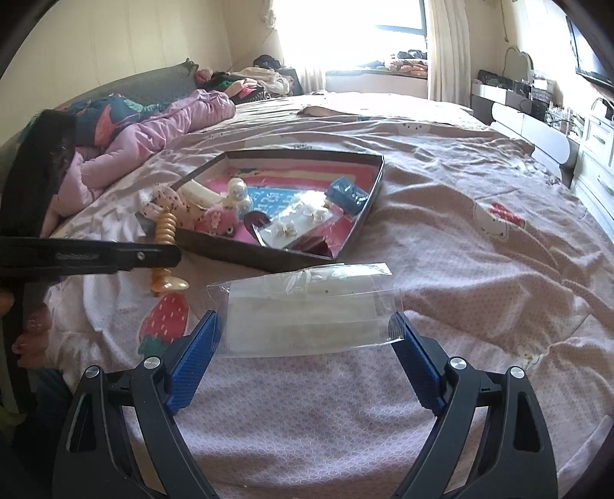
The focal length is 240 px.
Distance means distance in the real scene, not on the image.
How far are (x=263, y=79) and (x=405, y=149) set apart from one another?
2181 millimetres

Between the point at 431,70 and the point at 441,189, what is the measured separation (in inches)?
101.98

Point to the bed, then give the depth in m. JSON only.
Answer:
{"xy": [480, 269], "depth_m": 0.175}

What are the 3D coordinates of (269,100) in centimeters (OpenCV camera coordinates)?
(-27.0, -114.5, 150.8)

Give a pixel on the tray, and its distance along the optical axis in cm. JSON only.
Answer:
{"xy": [347, 246], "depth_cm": 19.2}

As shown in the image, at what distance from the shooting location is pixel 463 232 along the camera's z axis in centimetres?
21.5

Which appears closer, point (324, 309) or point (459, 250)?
point (324, 309)

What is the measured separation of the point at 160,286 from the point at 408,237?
0.231 meters

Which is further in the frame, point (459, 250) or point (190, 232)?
point (190, 232)

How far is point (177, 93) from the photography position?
4.859 feet

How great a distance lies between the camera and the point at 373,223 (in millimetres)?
250

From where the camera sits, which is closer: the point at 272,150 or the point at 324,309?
the point at 324,309

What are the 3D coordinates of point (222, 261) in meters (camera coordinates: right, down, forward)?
(-0.083, 0.010, 0.228)

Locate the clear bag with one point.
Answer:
(307, 311)

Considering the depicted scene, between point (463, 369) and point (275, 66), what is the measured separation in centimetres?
304.1

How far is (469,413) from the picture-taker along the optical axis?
0.043 metres

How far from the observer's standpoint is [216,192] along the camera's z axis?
35.9 centimetres

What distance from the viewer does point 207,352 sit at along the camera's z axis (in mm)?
93

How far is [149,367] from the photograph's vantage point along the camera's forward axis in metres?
0.063

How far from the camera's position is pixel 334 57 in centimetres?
208.7
